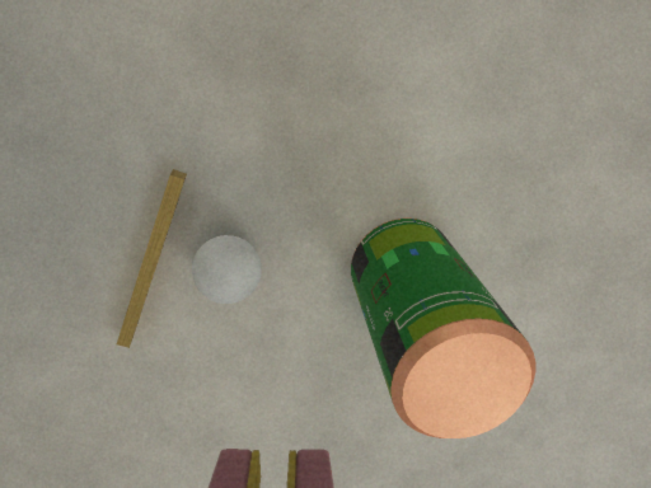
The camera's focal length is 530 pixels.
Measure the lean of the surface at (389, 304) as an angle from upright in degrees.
0 degrees
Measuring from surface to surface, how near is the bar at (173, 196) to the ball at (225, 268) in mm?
20mm
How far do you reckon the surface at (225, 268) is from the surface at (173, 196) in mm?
51mm
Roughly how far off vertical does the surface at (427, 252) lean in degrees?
0 degrees
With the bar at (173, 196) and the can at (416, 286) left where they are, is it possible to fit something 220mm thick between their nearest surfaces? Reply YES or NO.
NO
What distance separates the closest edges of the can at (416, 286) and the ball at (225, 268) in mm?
56mm
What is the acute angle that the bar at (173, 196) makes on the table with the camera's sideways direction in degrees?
67 degrees
